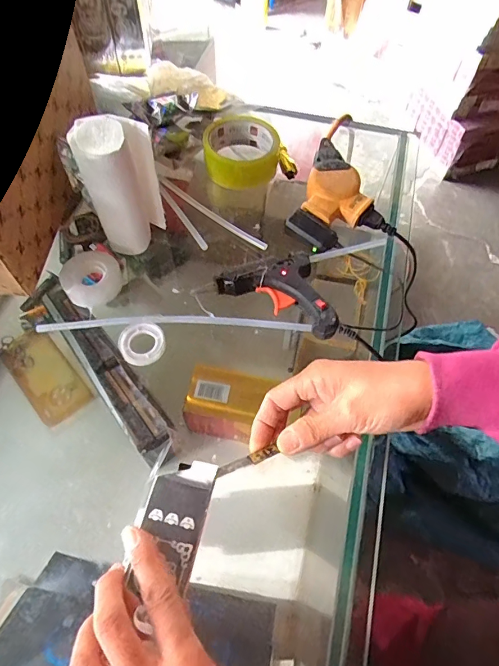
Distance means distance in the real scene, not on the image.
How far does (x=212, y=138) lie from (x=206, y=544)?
0.498 meters

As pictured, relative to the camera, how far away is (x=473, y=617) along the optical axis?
584 millimetres

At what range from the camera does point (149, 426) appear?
529 mm

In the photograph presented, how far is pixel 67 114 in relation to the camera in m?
0.469

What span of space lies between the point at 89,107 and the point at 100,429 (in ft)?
1.383

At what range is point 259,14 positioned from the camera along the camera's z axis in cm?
187.4

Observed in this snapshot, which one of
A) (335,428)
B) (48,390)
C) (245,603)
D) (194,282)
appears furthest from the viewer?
(194,282)

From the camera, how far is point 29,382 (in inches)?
24.48

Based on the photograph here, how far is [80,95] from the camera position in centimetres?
50.0

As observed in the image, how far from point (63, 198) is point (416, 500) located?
3.244 ft

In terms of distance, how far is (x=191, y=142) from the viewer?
20.45 inches

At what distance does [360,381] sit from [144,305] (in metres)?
0.497

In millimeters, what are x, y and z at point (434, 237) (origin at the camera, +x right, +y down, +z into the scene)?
(684, -353, 1615)

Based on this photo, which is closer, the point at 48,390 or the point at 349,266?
the point at 349,266

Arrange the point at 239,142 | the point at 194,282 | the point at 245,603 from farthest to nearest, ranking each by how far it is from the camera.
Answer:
the point at 194,282 → the point at 239,142 → the point at 245,603

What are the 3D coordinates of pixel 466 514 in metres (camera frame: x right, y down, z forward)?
(0.503, 0.421, 1.011)

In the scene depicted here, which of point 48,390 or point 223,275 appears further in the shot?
point 48,390

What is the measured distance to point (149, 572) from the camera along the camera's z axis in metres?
0.263

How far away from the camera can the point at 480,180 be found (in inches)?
69.07

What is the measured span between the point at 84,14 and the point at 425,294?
127.2cm

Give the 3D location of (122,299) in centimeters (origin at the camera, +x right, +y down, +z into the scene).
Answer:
(-20.6, -5.4, 70.6)

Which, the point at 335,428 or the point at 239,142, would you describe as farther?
the point at 239,142

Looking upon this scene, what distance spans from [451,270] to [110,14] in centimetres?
136.6
